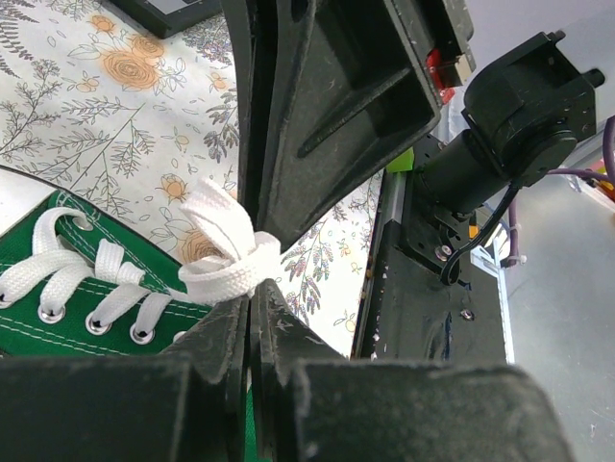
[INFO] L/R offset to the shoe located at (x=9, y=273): left: 3.6 inches
